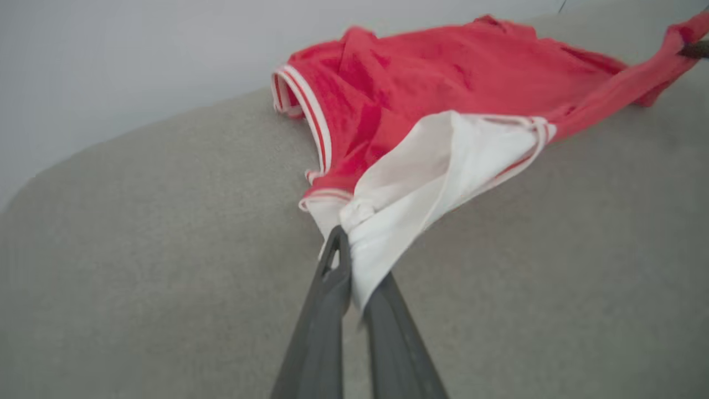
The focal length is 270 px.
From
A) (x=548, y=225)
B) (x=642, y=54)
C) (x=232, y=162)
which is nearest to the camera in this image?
(x=548, y=225)

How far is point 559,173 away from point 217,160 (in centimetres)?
36.0

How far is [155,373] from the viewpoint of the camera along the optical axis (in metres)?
0.20

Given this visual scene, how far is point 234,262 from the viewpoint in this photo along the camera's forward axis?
0.24 meters

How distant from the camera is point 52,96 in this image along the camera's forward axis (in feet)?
1.15

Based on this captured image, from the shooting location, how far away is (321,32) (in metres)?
0.41

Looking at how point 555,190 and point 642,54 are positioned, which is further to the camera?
point 642,54

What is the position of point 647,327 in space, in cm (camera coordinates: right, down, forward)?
(22.0, 10.1, 19.0)

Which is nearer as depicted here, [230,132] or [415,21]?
[230,132]

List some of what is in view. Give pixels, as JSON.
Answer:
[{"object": "garment", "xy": [443, 89]}]

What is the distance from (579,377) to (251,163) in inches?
13.40

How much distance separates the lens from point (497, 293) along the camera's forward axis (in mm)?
209

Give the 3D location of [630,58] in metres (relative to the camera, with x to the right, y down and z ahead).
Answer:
(0.425, -0.205, 0.395)

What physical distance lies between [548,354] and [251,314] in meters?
0.22

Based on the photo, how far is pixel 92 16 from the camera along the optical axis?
31.1cm

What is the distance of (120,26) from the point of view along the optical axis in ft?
1.07

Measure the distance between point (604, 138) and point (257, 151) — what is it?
38.0 centimetres

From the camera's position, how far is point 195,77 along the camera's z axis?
16.00 inches
